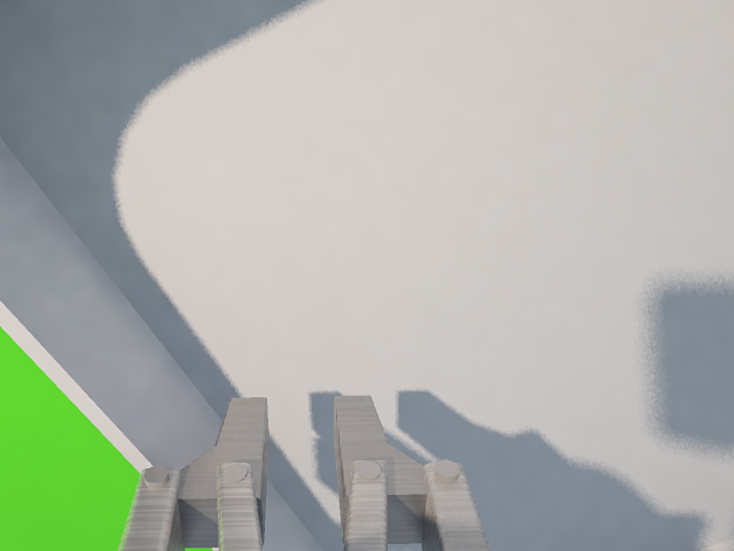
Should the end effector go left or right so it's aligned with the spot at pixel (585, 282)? Right
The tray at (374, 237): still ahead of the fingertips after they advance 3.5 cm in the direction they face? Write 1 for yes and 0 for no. 0
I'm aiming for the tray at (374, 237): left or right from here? Right
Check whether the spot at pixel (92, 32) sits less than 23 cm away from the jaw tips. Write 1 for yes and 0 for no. 1
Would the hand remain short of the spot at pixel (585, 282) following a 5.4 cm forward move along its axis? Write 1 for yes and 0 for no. 0
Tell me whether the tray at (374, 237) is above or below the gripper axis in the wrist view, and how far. Up by 3.6 cm
